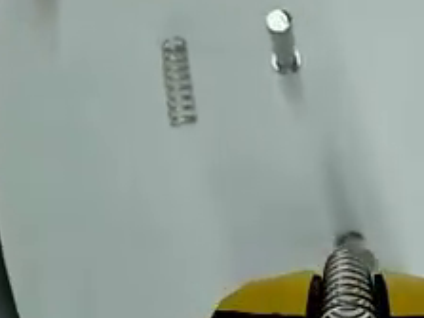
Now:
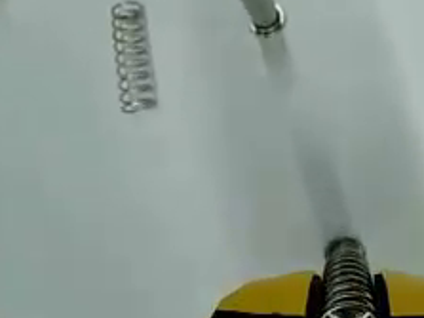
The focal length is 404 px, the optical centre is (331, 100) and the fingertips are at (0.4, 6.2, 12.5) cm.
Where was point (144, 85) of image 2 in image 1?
[187, 105]
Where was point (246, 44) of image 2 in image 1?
[268, 79]
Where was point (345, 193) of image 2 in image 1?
[346, 208]
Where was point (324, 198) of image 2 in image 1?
[329, 211]
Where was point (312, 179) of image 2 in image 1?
[320, 194]
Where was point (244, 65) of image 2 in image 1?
[266, 97]
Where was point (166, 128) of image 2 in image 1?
[198, 146]
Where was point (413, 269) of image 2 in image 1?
[411, 272]
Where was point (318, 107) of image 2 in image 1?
[327, 135]
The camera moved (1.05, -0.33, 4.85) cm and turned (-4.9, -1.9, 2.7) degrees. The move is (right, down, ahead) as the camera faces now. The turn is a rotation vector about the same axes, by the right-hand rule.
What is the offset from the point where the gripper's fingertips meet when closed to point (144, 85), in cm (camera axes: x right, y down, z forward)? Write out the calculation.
Match in image 1: (187, 105)
Lens distortion: too large to triangulate
Estimated depth ≈ 17.1 cm
Right of the camera ≈ -8.6 cm
Down from the camera ≈ -0.7 cm
From the fingertips = (right, down, depth) - fingertips = (-8.6, -0.7, 17.1) - (0.4, 6.2, 12.5) = (-9.0, -6.9, 4.6) cm
Between the fingers? no
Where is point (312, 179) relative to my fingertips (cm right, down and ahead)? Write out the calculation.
Match in image 1: (320, 194)
Lens distortion: small
Without the rotation = (320, 194) rotated by (4.9, 1.9, -2.7) degrees = (337, 158)
Parallax in x = 337 - 312 = 25 px
Pixels from centre = 337 - 331 = 6 px
Depth = (focal length * move right - pixels from centre * move ahead) / parallax = (404 * 1.05 - 6 * 4.85) / 25 = (424.2 - 29.1) / 25 = 395.1 / 25 = 15.8 cm
Right of the camera = (x - centre x) * depth / focal length = (312 - 331) * 15.8 / 404 = -0.7 cm
Down from the camera = (y - centre y) * depth / focal length = (179 - 100) * 15.8 / 404 = 3.1 cm
From the fingertips = (right, down, depth) - fingertips = (-0.7, 3.1, 15.8) - (0.4, 6.2, 12.5) = (-1.1, -3.1, 3.3) cm
Between the fingers? no
